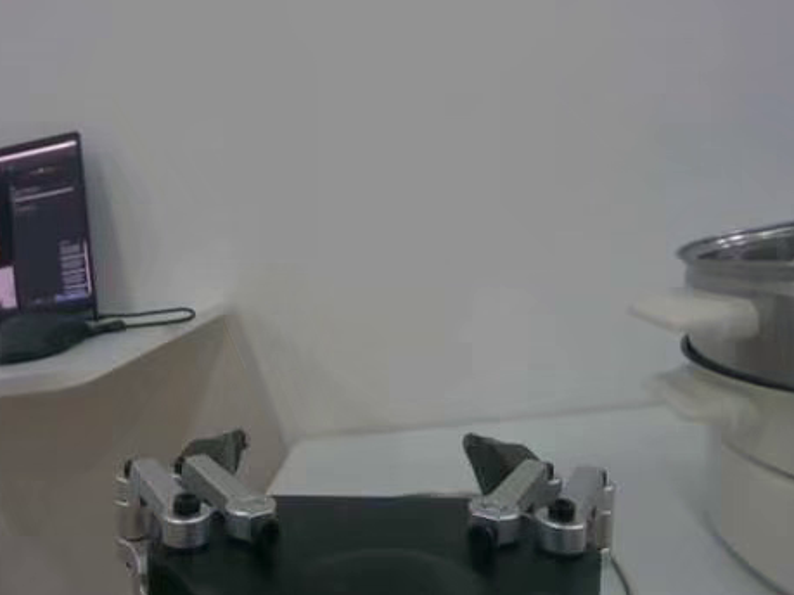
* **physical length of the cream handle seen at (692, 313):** 3 in
